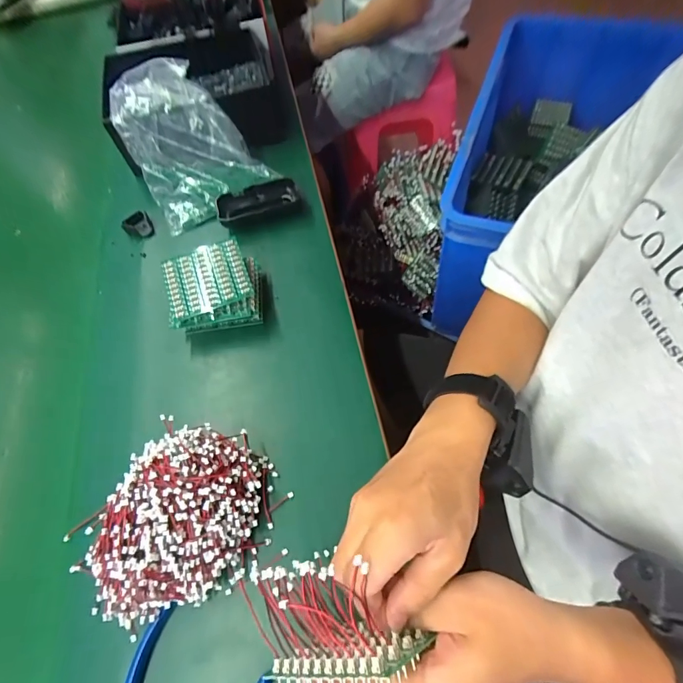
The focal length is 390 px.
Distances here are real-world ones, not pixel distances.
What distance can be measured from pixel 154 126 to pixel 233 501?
490mm

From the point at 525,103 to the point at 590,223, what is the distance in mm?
772

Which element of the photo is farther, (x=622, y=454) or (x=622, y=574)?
(x=622, y=454)

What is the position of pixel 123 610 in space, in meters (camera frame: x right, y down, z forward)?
(-0.168, 0.207, 0.300)

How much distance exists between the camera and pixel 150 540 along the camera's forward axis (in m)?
0.30

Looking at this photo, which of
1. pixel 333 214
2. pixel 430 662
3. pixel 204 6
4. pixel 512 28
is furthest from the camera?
pixel 333 214

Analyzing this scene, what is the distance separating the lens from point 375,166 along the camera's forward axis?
1.27 m

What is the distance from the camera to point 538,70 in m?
0.84

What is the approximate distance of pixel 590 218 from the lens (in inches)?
11.08

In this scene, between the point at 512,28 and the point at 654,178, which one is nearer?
the point at 654,178

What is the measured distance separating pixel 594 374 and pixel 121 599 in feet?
1.31

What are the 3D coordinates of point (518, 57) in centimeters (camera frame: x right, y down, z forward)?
(37.0, -59.5, 81.9)

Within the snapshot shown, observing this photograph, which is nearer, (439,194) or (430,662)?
(430,662)

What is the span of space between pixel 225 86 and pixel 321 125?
0.51 m

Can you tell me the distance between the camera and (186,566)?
0.30m

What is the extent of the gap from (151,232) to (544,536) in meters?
0.61

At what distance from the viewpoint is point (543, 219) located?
1.089 ft

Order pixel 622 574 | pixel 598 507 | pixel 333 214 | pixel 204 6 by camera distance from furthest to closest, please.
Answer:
pixel 333 214 → pixel 204 6 → pixel 598 507 → pixel 622 574

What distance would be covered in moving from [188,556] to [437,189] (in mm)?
783

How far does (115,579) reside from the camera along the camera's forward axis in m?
0.31

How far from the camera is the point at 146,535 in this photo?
300 millimetres

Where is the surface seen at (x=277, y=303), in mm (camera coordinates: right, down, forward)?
(-76, -45, 464)

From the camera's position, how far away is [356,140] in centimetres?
116.0
